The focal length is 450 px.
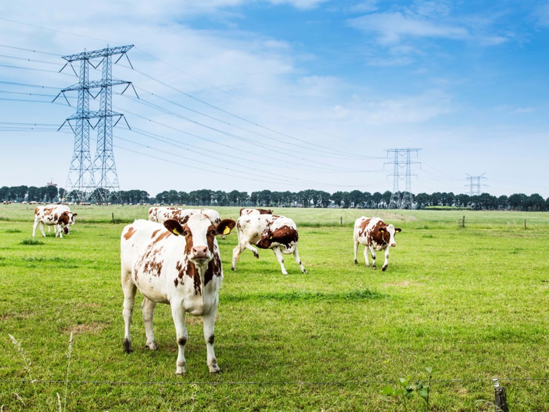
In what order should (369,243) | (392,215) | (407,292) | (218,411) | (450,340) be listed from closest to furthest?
(218,411) < (450,340) < (407,292) < (369,243) < (392,215)

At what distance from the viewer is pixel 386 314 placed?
359 inches

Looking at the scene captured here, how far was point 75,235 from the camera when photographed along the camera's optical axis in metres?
26.6

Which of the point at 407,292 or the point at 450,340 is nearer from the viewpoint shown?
the point at 450,340

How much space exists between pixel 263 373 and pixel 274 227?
972 cm

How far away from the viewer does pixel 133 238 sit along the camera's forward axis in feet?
24.4

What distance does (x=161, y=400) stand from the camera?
5156mm

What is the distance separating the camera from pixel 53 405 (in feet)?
16.3

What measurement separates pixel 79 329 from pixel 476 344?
21.8 feet

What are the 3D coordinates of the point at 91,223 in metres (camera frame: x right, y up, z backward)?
(-16.53, -1.54, -40.81)

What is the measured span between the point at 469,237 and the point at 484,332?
24863 mm

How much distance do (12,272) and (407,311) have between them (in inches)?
428

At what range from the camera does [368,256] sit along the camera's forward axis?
19.8 m

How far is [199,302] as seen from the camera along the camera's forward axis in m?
5.87

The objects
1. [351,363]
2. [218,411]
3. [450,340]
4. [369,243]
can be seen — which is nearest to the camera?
[218,411]

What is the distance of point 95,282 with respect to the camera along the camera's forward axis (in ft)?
39.0

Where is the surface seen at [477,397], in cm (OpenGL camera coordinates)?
(239, -226, -532)

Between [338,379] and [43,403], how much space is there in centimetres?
349

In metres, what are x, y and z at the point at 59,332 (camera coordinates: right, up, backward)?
(-3.61, -2.13, -7.60)

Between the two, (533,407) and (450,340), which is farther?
(450,340)

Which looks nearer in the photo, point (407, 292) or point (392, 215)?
point (407, 292)

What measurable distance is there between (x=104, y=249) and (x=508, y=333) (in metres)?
16.3

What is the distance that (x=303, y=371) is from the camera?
6.07m
